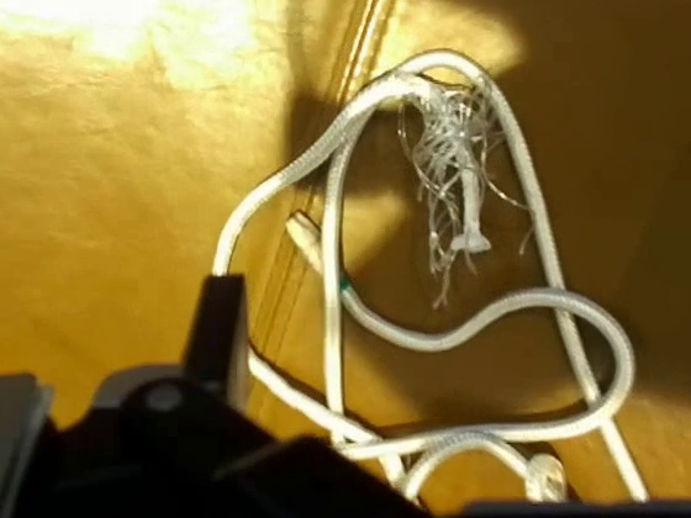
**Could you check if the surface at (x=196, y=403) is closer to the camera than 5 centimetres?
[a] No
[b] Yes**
a

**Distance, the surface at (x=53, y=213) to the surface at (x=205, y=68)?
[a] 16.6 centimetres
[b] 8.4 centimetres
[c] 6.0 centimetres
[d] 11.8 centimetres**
b

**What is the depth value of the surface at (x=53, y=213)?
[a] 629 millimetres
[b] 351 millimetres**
b

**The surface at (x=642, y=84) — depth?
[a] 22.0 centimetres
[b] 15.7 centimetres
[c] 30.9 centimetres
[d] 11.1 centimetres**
c

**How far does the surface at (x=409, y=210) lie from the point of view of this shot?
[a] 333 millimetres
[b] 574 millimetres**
a

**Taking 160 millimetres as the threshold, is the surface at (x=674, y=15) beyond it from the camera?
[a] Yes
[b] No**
a

